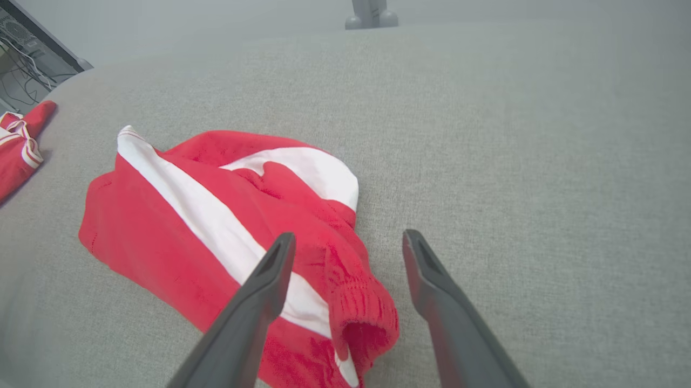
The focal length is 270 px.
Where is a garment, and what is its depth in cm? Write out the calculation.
Location: (192, 206)
Edge pixels: (194, 323), (321, 150)
Span in pixels = sqrt((321 - 194)^2 + (323 - 150)^2) = 215 px
Physical span ≈ 15.6 cm
Distance from the camera = focal length * physical span / span in pixels = 270 * 15.6 / 215 = 19.6 cm
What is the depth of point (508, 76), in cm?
23.6
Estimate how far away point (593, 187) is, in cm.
17.9
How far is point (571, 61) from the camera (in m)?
0.233
